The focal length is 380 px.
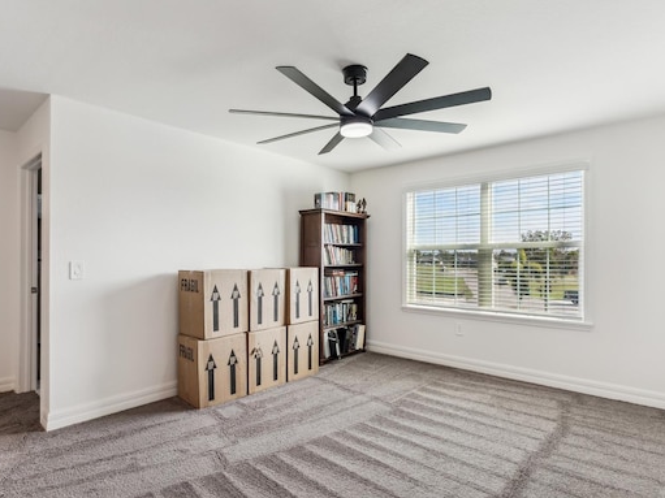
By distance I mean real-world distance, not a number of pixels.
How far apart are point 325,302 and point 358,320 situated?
2.06ft

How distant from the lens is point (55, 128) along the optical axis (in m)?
2.70

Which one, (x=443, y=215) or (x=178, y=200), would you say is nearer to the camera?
(x=178, y=200)

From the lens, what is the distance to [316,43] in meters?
2.08

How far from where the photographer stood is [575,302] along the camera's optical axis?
142 inches

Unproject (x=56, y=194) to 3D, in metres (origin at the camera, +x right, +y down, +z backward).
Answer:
(-1.98, -0.39, -2.69)

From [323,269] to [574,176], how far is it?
2609mm

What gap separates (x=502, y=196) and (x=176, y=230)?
10.7 ft

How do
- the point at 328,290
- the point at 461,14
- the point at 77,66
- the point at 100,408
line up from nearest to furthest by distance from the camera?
1. the point at 461,14
2. the point at 77,66
3. the point at 100,408
4. the point at 328,290

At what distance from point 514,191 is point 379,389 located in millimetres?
2400

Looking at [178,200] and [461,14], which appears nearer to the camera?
[461,14]

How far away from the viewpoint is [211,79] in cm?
251

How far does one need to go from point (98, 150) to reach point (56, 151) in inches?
11.0

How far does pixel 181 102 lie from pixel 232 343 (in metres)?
1.97

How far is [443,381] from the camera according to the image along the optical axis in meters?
3.74

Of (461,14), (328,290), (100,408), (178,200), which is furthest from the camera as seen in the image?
(328,290)

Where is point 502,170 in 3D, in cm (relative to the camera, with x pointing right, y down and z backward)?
(173, -80, -400)

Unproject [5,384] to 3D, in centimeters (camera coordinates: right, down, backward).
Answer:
(-293, 121, -331)

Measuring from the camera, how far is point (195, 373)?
9.98 feet

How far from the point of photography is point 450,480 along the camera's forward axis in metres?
2.10

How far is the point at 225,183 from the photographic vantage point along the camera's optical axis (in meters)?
3.81

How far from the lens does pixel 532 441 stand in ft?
8.40

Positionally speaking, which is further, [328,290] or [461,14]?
[328,290]
